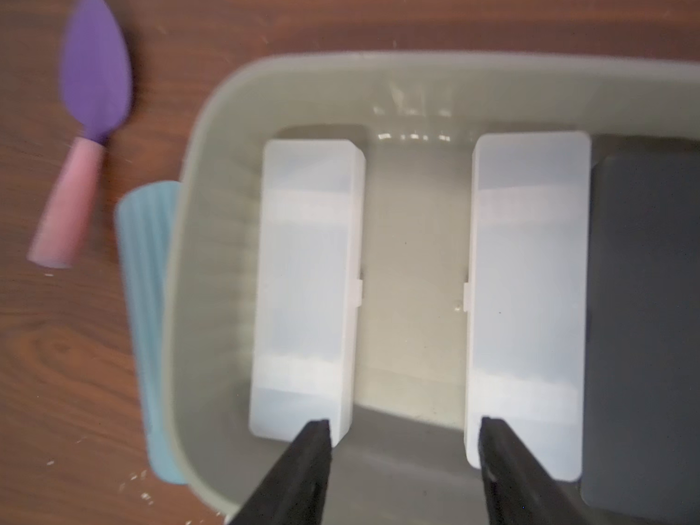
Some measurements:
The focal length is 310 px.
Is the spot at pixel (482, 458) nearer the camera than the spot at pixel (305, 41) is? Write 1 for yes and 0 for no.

1

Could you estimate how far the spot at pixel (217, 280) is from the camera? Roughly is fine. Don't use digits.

Two hundred thirty-eight millimetres.

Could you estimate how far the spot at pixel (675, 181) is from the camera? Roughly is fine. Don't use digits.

One hundred fifty-six millimetres.

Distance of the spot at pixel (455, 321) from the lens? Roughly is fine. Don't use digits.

Two hundred eighteen millimetres.

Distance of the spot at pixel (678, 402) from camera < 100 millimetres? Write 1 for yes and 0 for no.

0

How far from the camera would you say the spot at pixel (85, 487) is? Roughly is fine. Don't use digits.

Three hundred eight millimetres.

